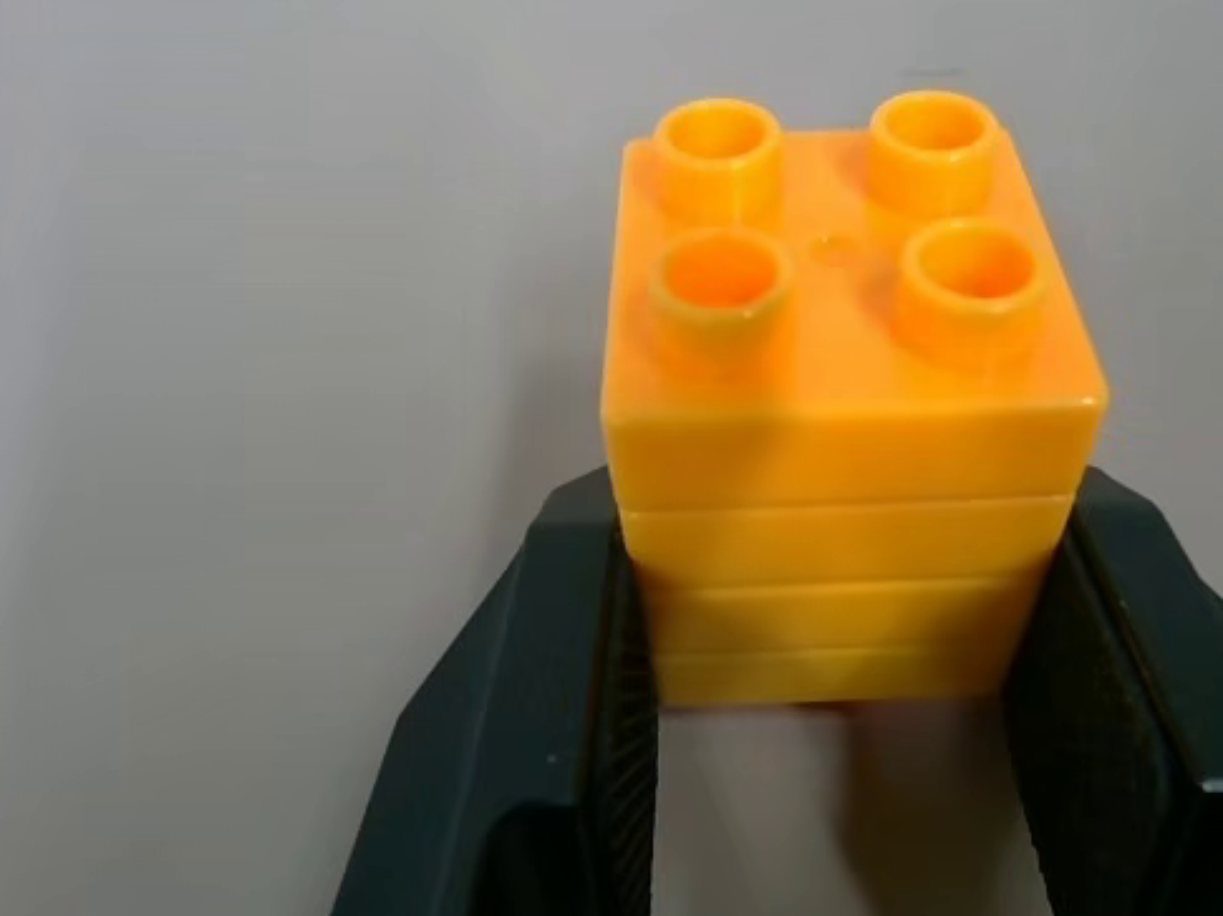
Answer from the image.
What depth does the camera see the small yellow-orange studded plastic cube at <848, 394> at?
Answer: approx. 65 millimetres
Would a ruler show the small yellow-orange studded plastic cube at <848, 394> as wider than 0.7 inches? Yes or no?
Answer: yes
